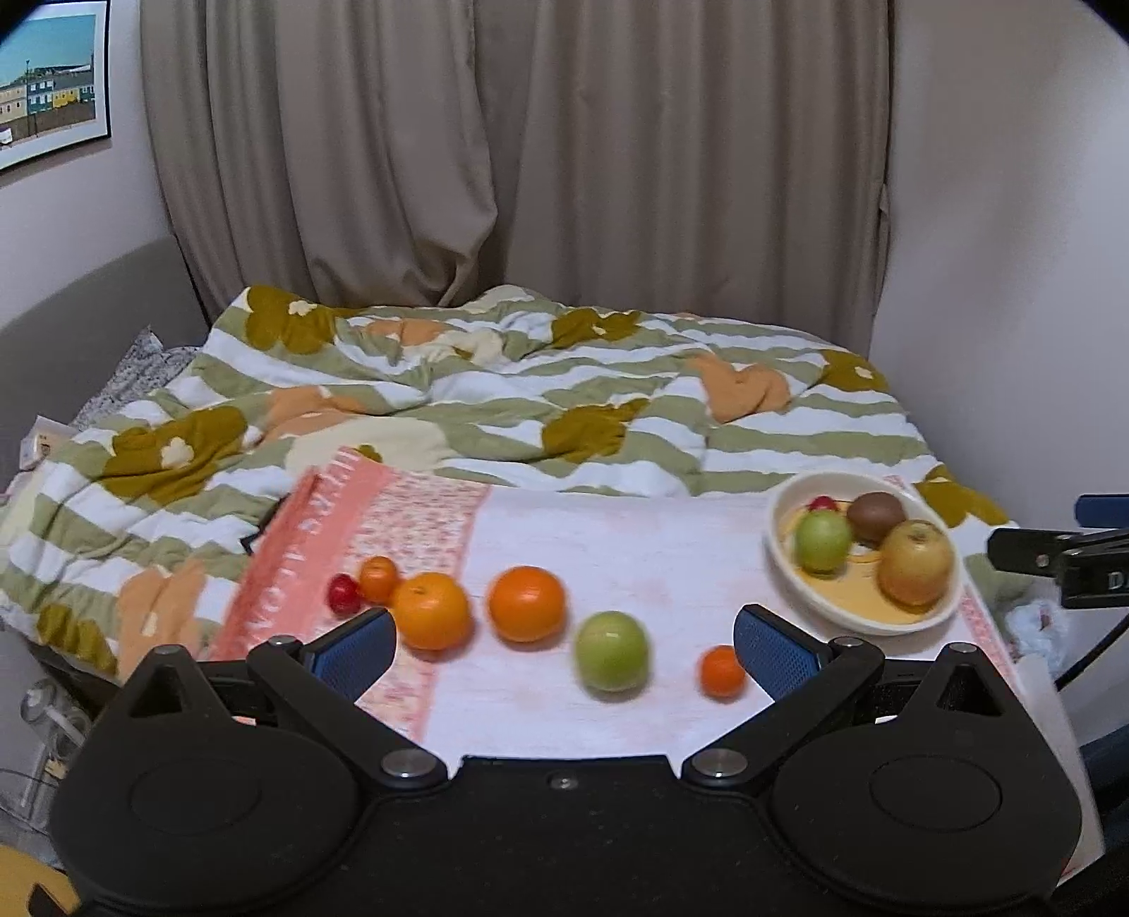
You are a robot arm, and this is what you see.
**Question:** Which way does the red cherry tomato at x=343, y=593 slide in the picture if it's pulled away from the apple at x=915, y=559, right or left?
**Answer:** Left.

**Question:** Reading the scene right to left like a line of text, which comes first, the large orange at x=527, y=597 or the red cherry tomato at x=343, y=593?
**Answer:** The large orange.

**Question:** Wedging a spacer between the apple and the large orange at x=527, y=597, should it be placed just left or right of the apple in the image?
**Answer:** Left.

